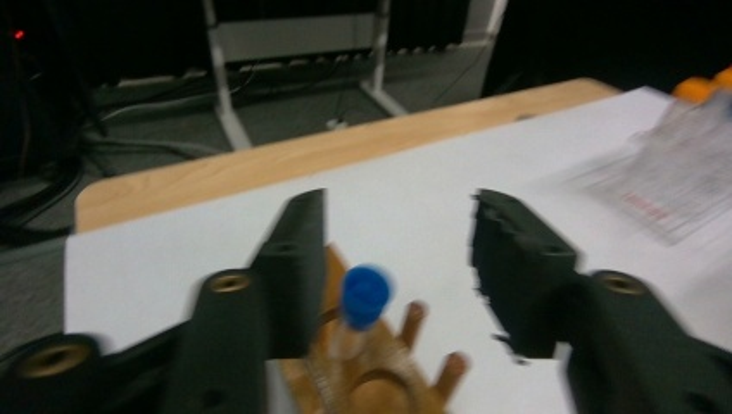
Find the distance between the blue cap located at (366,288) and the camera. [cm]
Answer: Roughly 12.0 cm.
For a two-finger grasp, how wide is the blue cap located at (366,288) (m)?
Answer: I'd estimate 0.015 m.
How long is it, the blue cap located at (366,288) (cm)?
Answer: Best guess, 2.2 cm.
